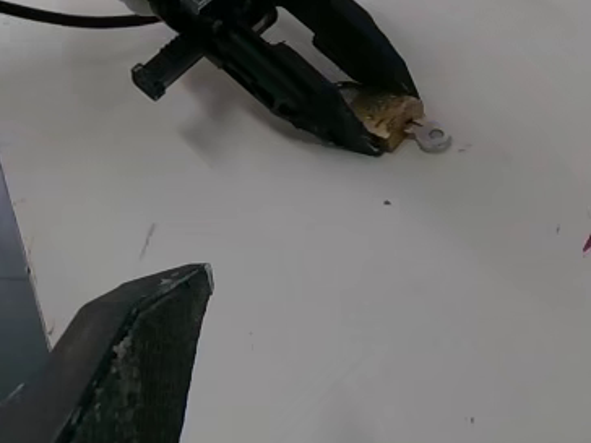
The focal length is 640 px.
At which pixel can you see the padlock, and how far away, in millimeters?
[387,114], 238 millimeters

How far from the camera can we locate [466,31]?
0.26m

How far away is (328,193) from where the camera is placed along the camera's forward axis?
0.748ft

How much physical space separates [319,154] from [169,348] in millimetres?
162

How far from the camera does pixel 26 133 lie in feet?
0.95

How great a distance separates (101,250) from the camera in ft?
0.78

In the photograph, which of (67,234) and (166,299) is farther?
(67,234)

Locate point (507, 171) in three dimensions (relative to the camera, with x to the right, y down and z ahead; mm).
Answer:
(73, -17, 214)

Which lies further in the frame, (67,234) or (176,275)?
(67,234)

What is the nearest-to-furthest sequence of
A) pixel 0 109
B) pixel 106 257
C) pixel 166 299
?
pixel 166 299 < pixel 106 257 < pixel 0 109

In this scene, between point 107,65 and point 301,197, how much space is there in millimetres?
130

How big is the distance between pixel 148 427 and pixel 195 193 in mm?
170

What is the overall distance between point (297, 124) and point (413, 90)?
0.05m

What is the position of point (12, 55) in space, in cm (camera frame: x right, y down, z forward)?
(-13.7, -8.1, 32.7)

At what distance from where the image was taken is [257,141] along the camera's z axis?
0.25 meters

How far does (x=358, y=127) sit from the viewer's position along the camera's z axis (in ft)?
0.77

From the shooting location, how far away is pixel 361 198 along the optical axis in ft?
0.73

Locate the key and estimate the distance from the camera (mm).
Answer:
(431, 137), 229 mm

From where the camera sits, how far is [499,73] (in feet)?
0.79
